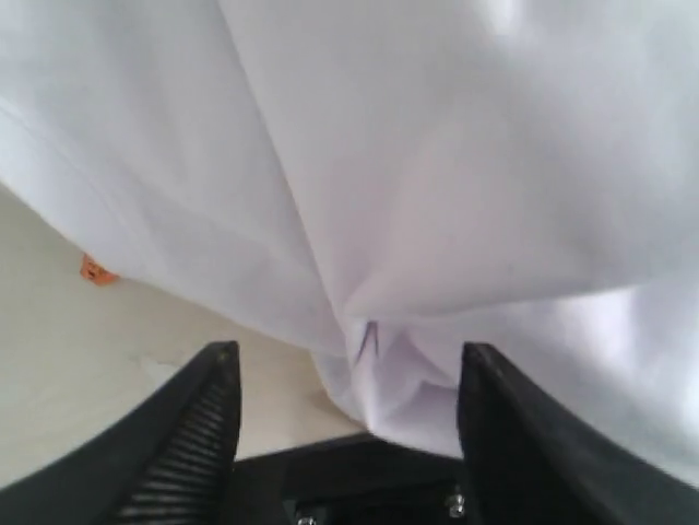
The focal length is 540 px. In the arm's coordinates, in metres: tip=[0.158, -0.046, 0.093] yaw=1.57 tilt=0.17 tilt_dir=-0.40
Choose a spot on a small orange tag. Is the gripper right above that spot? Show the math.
Small orange tag: at (97, 271)
Going straight down, the gripper lands at: (369, 186)
Offset right in the picture ≈ -0.122 m
Offset up in the picture ≈ -0.048 m
Picture right, in the arm's axes = (cos(yaw), sin(yaw)) = (cos(1.57), sin(1.57)) = (0.001, 1.000)
Picture up, in the arm's axes = (-sin(yaw), cos(yaw)) = (-1.000, 0.001)
Move = offset right × picture right + offset up × picture up = -0.122 × (0.001, 1.000) + (-0.048) × (-1.000, 0.001) = (0.048, -0.122) m
Target = tip + move = (0.158, -0.046) + (0.048, -0.122) = (0.206, -0.168) m
Length of the move = √(0.048² + (-0.122)²) = 0.131 m
Lined up (within 0.02 m)? 0.131 ≥ 0.02, so no
